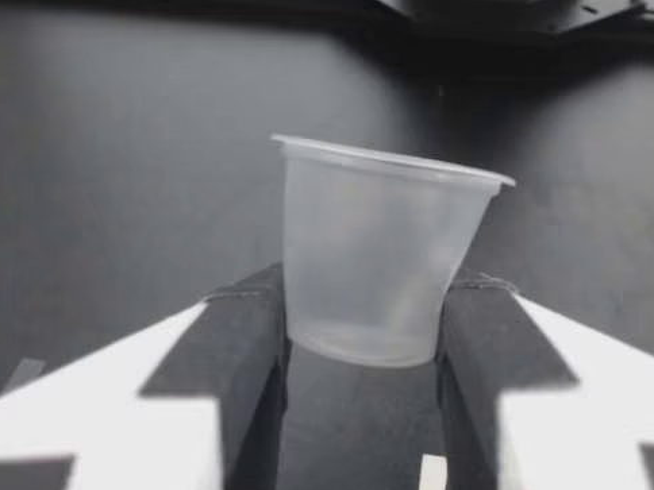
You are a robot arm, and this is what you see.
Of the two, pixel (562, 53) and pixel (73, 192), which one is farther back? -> pixel (562, 53)
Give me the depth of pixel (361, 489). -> 28.5 centimeters
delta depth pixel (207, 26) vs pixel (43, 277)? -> 17.9 centimeters
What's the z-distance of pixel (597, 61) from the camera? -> 51.0 centimeters
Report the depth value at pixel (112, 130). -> 45.2 centimeters
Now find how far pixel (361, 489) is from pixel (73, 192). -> 20.9 centimeters
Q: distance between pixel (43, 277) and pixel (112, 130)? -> 11.4 centimeters
